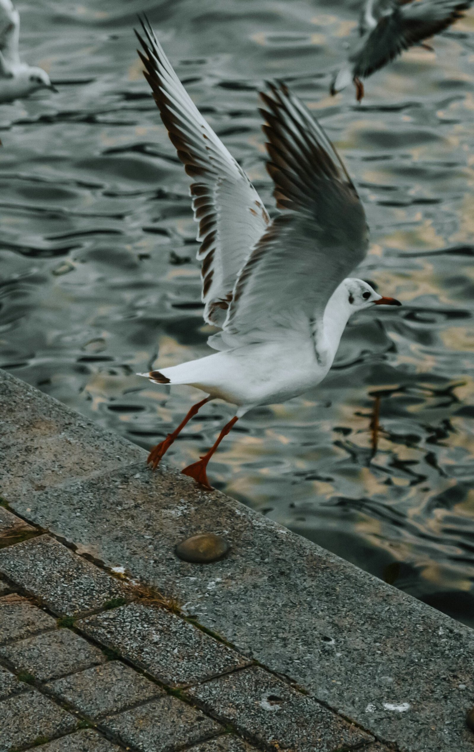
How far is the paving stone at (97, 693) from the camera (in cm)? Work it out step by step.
Opposite edges: (46, 685), (161, 692)
Actual span ≈ 35.4 cm
Span in the image = √((161 − 46)² + (692 − 685)²) = 115 px
Focal length ≈ 1120 px
Depth = focal length × actual span ÷ span in the image = 1120 × 35.4 ÷ 115 = 344.8 cm
